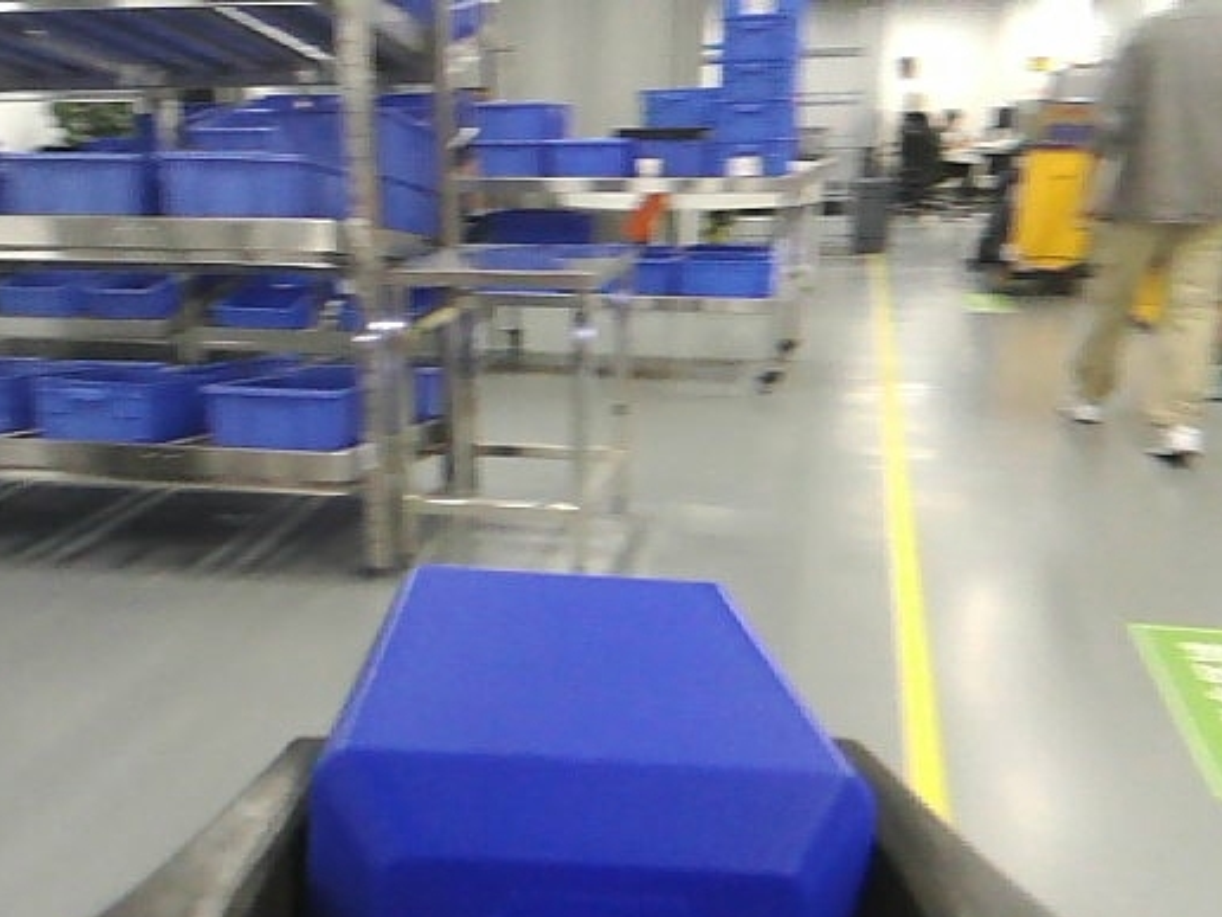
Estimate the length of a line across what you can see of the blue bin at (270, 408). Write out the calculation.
Actual span: about 36.8 cm
Opposite edges: (207, 408), (358, 408)
Span in pixels = 358 - 207 = 151 px
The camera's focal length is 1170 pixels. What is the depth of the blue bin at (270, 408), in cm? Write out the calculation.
Depth = focal length * actual span / span in pixels = 1170 * 36.8 / 151 = 285.1 cm
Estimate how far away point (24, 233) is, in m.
2.677
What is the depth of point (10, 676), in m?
2.501
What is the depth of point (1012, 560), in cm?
303.2
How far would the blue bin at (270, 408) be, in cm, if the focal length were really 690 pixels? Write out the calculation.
Depth = focal length * actual span / span in pixels = 690 * 36.8 / 151 = 168.2 cm
